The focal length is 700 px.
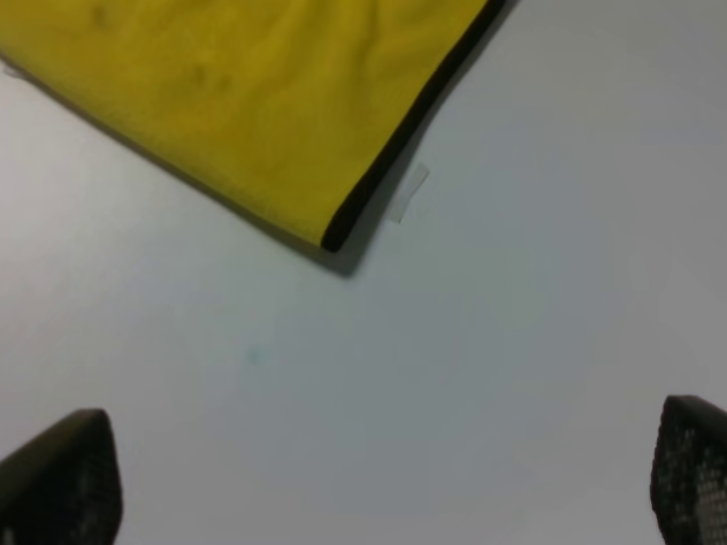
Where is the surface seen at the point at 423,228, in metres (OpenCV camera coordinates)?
(0.033, -0.024, 0.378)

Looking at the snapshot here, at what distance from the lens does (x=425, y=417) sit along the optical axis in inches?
13.76

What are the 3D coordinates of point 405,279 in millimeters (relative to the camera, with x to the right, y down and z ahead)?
(22, 4, 368)

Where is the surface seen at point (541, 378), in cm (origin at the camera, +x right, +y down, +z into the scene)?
(9.3, 5.5, 36.6)

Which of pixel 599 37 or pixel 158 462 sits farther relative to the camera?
pixel 599 37

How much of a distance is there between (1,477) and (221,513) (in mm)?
252

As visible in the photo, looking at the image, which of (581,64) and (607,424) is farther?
(581,64)

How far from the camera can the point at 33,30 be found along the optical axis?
13.77 inches

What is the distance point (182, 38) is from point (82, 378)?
180 millimetres

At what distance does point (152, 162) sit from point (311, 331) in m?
0.119

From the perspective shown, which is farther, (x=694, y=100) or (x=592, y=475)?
(x=694, y=100)

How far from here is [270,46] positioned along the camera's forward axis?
1.261ft

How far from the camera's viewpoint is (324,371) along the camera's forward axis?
347mm

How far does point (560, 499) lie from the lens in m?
0.349

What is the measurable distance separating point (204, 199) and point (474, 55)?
0.181m

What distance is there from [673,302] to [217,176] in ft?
0.840

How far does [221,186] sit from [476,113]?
0.155 meters

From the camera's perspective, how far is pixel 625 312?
385 millimetres

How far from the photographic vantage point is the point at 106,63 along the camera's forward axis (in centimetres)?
35.1

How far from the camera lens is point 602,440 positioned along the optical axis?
0.361 m

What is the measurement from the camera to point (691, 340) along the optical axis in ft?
1.268

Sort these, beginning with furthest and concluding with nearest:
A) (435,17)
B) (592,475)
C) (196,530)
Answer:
(435,17)
(592,475)
(196,530)

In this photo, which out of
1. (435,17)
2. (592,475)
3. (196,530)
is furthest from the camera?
(435,17)
